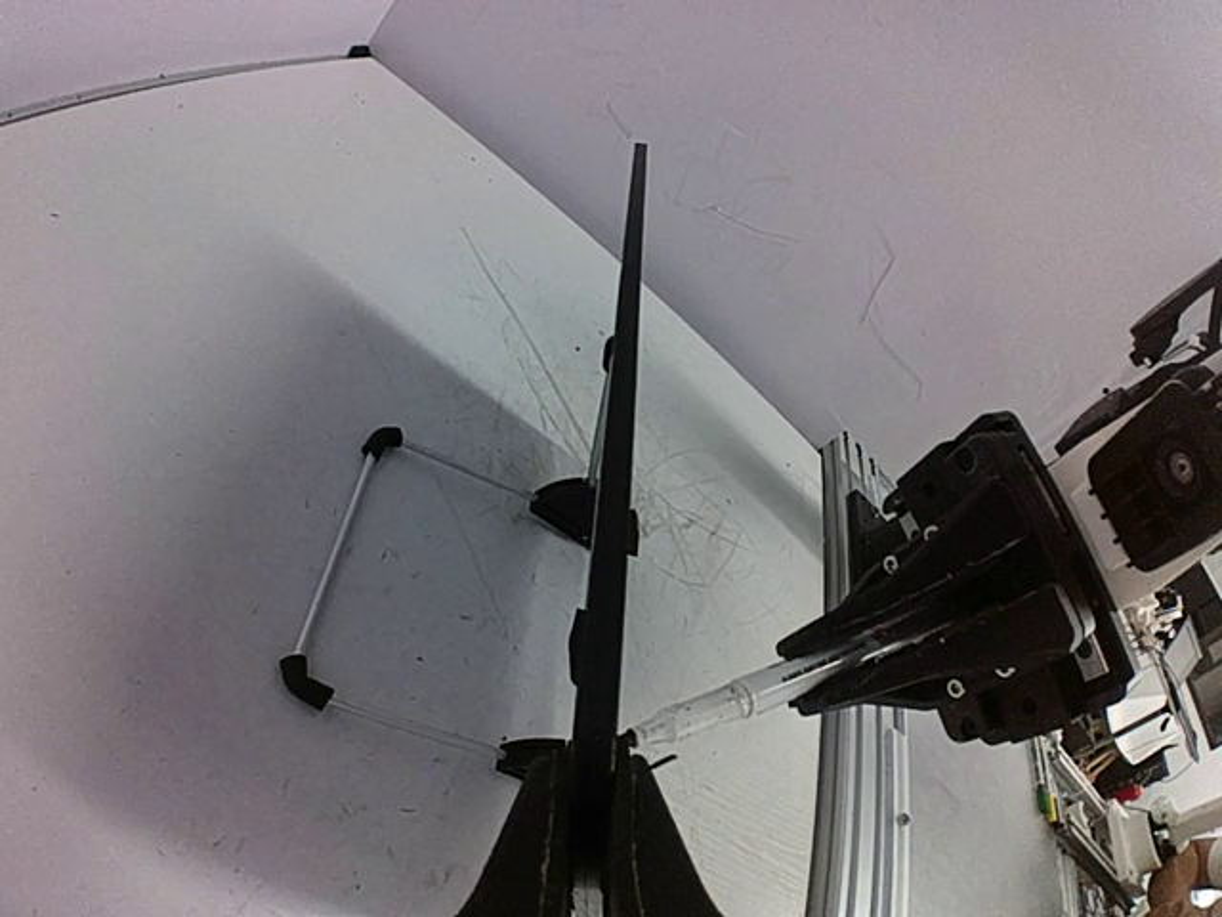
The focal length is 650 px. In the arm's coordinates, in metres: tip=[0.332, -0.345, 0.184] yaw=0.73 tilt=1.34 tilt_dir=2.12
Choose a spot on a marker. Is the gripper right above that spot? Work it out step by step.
Marker: at (737, 707)
Where the gripper would land: (309, 873)
Gap right in the image ≈ 0.045 m
Gap up in the image ≈ 0.027 m
Image right, in the arm's axes = (cos(yaw), sin(yaw)) = (cos(0.73), sin(0.73)) = (0.745, 0.667)
Image up, in the arm's axes = (-sin(yaw), cos(yaw)) = (-0.667, 0.745)
Move = gap right × image right + gap up × image up = 0.045 × (0.745, 0.667) + 0.027 × (-0.667, 0.745) = (0.016, 0.050) m
Goal = tip + move = (0.332, -0.345) + (0.016, 0.050) = (0.348, -0.295) m
Distance to move = √(0.016² + 0.050²) = 0.052 m
Lined up (within 0.02 m)? 0.052 ≥ 0.02, so no
